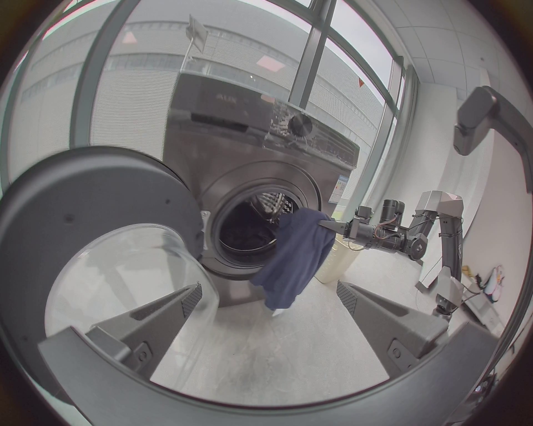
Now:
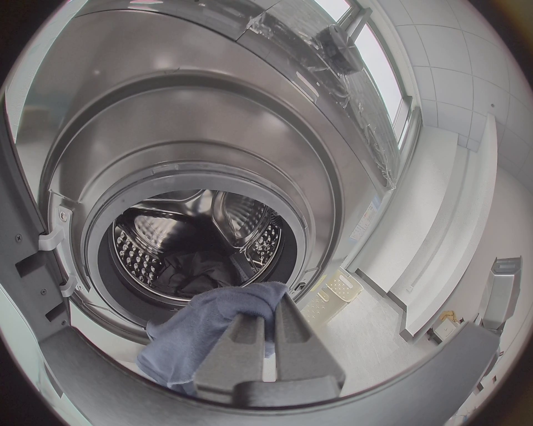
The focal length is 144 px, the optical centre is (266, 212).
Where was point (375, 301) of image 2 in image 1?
[392, 259]
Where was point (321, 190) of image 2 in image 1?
[304, 183]
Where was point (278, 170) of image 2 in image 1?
[283, 180]
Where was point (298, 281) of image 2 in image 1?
hidden
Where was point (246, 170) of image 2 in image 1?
[273, 184]
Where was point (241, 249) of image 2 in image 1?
[270, 220]
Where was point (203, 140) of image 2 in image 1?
[258, 179]
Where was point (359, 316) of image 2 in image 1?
[374, 269]
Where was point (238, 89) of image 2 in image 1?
[266, 161]
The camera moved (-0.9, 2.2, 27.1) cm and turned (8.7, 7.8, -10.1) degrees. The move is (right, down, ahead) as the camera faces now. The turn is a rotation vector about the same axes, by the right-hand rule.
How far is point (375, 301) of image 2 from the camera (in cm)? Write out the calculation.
Same point in image 1: (392, 259)
Lens distortion: too large to triangulate
Depth ≈ 134.7 cm
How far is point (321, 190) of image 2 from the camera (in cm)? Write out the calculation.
Same point in image 1: (304, 183)
Lens distortion: small
Without the rotation = (304, 183) rotated by (-8.7, -7.8, 10.1) degrees = (286, 211)
Disparity in x = 286 - 321 = -35 px
Pixels from centre = 286 - 266 = 20 px
Depth = (focal length * move right - pixels from centre * move ahead) / disparity = (144 * (-0.9) - 20 * 27.1) / (-35) = (-129.6 - 542) / (-35) = -671.6 / (-35) = 19.2 cm
